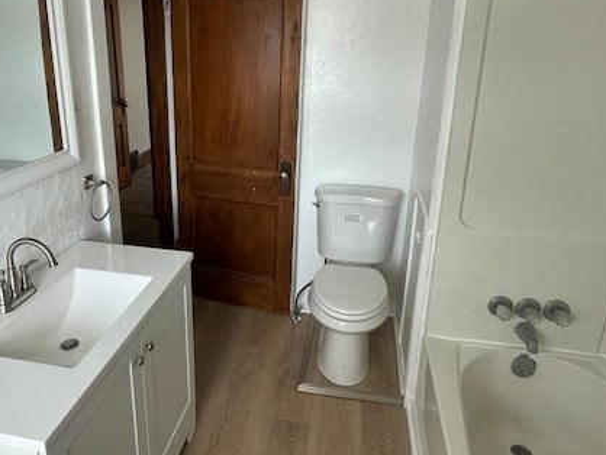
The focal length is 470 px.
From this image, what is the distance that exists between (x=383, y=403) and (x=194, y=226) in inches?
54.3

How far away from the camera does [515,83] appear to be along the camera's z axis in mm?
1711

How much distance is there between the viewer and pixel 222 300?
2906mm

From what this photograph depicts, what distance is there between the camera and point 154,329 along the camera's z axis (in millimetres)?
1413

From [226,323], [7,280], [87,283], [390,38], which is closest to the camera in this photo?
[7,280]

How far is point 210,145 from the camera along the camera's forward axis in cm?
253

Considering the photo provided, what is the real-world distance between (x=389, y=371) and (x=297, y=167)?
1.14 metres

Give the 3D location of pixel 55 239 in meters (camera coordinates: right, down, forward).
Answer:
(-0.90, 0.04, 1.62)

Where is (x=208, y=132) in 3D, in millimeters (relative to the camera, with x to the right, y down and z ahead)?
(-527, -525, 2506)

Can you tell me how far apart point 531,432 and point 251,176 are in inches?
65.4

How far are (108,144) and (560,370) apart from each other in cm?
202

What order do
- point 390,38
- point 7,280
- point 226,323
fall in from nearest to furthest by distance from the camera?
point 7,280, point 390,38, point 226,323

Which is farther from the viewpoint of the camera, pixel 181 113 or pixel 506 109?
pixel 181 113

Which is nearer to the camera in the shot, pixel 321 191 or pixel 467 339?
pixel 467 339

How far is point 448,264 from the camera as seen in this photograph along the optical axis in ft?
6.39

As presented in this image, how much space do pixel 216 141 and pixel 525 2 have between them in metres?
1.55

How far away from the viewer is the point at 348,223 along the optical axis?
2451 mm

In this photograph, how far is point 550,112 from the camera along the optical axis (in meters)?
1.74

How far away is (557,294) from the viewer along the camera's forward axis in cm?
195

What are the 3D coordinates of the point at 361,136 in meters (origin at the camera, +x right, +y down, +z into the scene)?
(0.30, -0.48, 2.48)

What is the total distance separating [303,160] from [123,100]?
2858mm

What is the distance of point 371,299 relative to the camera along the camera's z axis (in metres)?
2.18

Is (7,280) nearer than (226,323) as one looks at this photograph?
Yes
